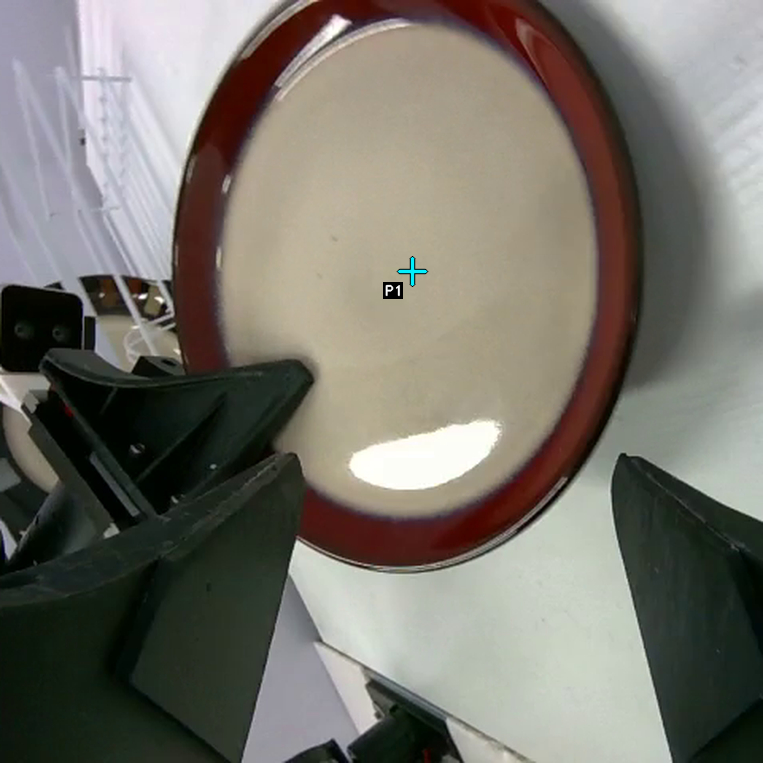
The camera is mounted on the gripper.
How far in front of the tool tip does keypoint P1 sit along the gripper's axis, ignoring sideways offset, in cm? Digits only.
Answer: 9
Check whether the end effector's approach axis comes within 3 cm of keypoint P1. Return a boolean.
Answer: True
